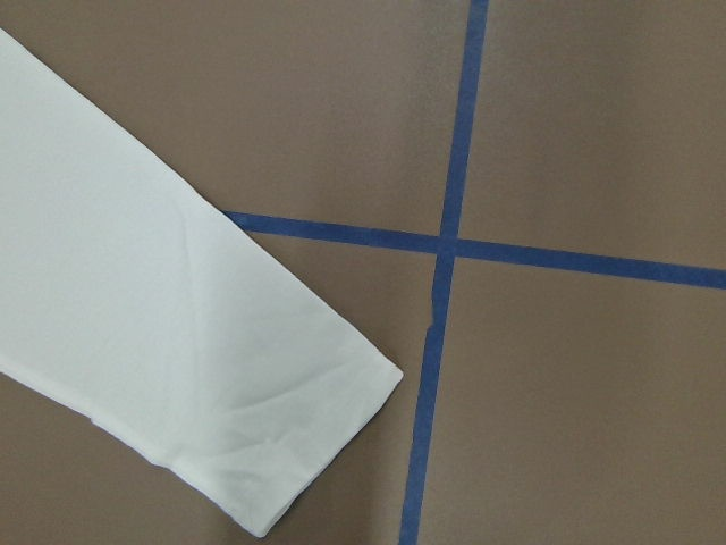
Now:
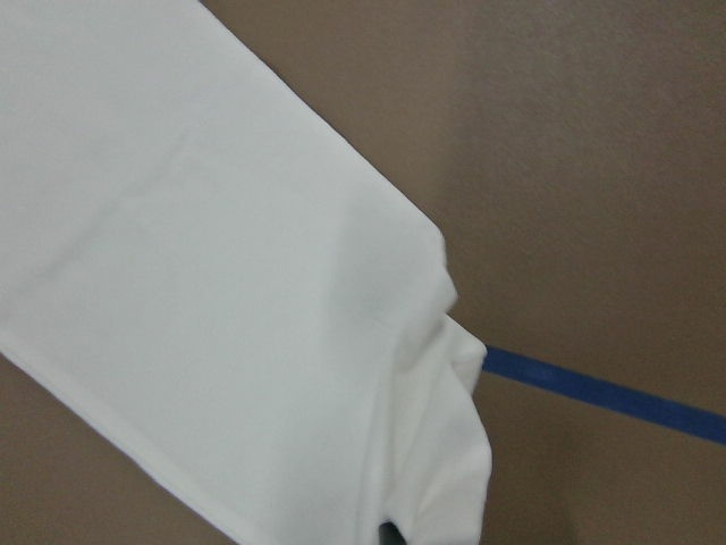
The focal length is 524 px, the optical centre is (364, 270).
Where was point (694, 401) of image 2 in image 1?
[340, 221]
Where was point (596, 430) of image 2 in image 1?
[282, 252]
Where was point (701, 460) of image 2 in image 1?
[348, 259]
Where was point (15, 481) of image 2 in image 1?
out of view
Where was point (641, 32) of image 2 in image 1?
out of view
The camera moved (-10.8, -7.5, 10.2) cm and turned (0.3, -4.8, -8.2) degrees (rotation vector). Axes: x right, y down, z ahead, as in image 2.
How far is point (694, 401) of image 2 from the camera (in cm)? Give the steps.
In image 1: (340, 221)
Lens distortion: small
With the camera's turn undone = (340, 221) rotated by (-0.3, 4.8, 8.2) degrees = (391, 224)
Disparity in x = 391 − 694 = -303 px
Pixels from centre = 391 − 364 = 27 px
Depth = (focal length × move right − pixels from centre × move ahead) / disparity = (524 × (-10.8) − 27 × 10.2) / (-303) = (-5659.2 − 275.4) / (-303) = -5934.6 / (-303) = 19.6 cm
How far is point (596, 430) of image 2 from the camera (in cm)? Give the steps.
In image 1: (282, 252)
Lens distortion: small
With the camera's turn undone = (282, 252) rotated by (-0.3, 4.8, 8.2) degrees = (330, 247)
Disparity in x = 330 − 596 = -266 px
Pixels from centre = 330 − 364 = -34 px
Depth = (focal length × move right − pixels from centre × move ahead) / disparity = (524 × (-10.8) − (-34) × 10.2) / (-266) = (-5659.2 − (-346.8)) / (-266) = -5312.4 / (-266) = 20.0 cm
